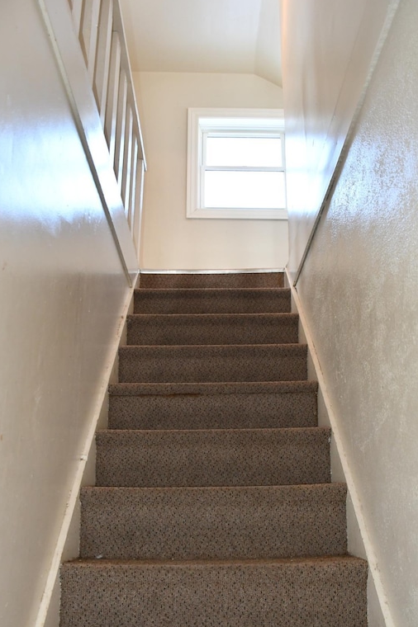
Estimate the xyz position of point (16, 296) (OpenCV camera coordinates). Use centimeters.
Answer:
(-41, -4, 126)

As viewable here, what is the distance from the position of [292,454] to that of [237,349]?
78 cm

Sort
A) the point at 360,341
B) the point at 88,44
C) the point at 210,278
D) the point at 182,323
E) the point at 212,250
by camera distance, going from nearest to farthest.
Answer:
the point at 360,341, the point at 88,44, the point at 182,323, the point at 210,278, the point at 212,250

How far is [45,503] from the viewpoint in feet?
4.82

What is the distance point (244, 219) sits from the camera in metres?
4.90

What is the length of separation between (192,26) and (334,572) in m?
4.54

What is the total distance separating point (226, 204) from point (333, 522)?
3.68m

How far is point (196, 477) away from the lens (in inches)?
77.4

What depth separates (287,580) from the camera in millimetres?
1499

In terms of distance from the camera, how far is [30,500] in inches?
53.1

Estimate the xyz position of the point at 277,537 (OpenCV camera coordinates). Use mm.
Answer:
(202, 666, 1711)

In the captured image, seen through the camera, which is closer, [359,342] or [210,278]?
[359,342]

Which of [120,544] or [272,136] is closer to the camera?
[120,544]

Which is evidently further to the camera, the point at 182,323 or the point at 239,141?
the point at 239,141

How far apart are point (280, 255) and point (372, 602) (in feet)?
11.9

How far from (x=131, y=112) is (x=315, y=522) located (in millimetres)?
2674

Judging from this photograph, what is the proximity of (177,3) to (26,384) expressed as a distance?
13.9ft

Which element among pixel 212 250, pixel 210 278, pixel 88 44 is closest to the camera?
pixel 88 44

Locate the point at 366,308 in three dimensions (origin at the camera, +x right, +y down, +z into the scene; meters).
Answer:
(0.42, -0.01, 1.58)

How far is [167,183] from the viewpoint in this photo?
4.99 m

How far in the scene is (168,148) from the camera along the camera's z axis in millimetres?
5090

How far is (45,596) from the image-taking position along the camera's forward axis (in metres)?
1.41

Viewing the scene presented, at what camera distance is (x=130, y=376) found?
2.61 metres
